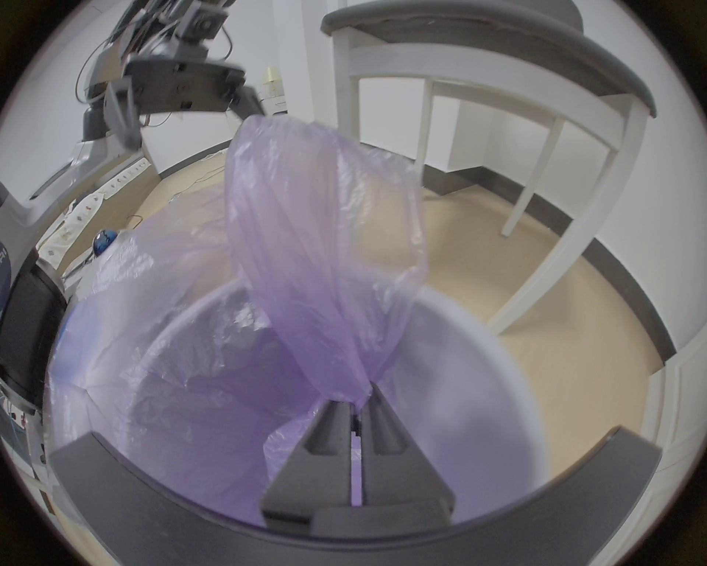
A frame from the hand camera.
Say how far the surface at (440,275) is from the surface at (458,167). It comes to 48.5 cm.
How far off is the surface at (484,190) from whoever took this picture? The surface at (484,190) sits about 68.6 cm away.
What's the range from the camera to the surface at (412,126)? It's about 57.3 cm away.
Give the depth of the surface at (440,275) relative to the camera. The depth is 41.0 cm.
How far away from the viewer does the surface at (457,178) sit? Looks like 62.0 cm.
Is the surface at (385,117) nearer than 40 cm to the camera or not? No.
